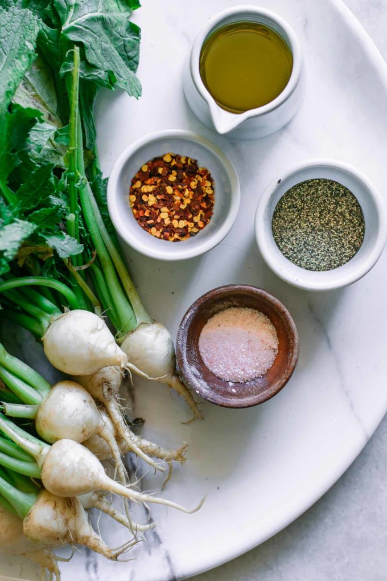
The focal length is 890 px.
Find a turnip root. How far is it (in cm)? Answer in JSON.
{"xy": [87, 475], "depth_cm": 46.7}
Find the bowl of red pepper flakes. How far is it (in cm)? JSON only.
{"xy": [173, 195], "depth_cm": 50.9}
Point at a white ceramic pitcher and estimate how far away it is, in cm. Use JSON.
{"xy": [255, 116], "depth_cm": 48.1}
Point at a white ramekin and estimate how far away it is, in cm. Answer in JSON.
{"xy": [204, 160], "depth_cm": 51.1}
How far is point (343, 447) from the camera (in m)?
0.52
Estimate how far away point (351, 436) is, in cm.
51.5
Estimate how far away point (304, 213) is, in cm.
50.8
